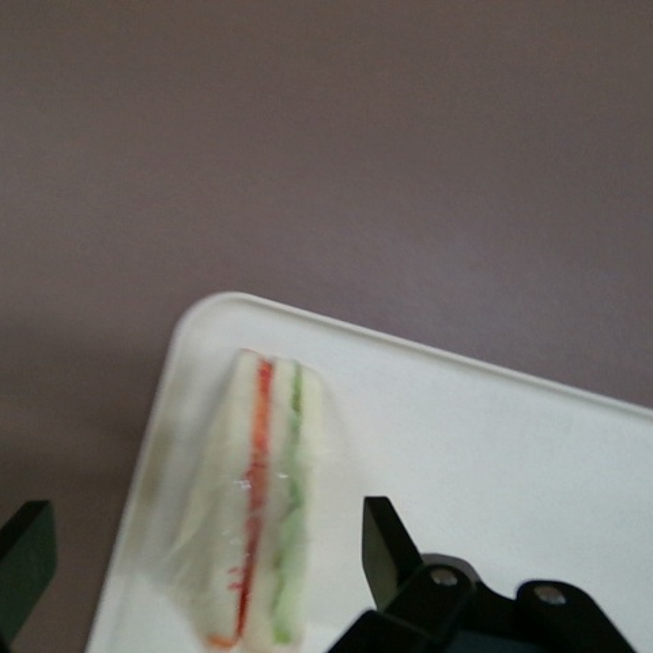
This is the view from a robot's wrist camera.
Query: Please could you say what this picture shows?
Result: It shows a sandwich in clear wrapping on a white tray, seen close up with parts of a black gripper at the edge.
Query: Left/right offset of the sandwich at x=257, y=517 with respect to the end effector? Report lengths in m. Answer in JSON. Use signs: + is right.
Result: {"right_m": 0.002}
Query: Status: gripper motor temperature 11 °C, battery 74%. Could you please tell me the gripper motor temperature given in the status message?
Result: 11 °C
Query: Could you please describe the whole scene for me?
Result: A wrapped sandwich with red and green fillings lies on a white tray, which rests on a plain brownish surface. Dark gripper fingers reach in from the bottom of the view, one at the left edge and one toward the right.
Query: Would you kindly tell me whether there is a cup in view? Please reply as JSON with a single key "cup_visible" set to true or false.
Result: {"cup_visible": false}
